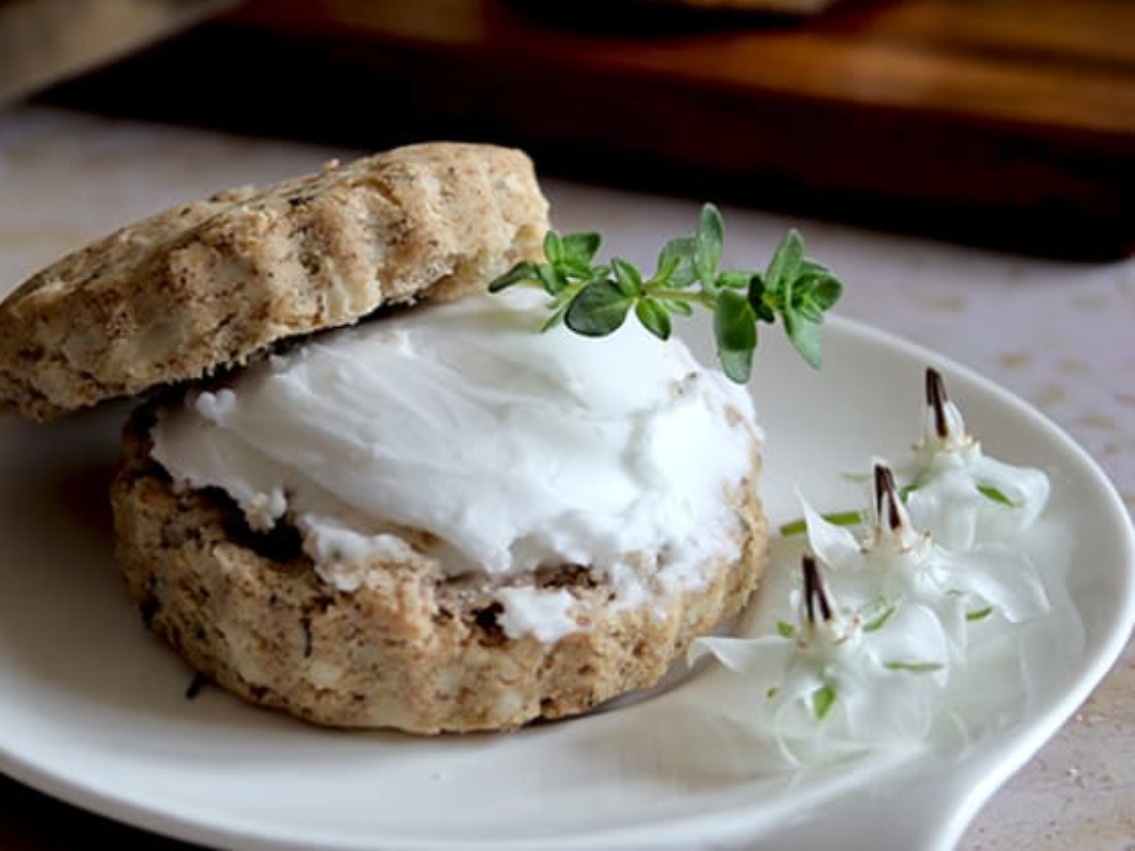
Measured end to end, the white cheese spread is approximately 2.4 in.
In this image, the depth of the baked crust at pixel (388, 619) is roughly 12.1 in.
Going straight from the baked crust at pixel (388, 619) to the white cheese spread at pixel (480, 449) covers 0.8 in.
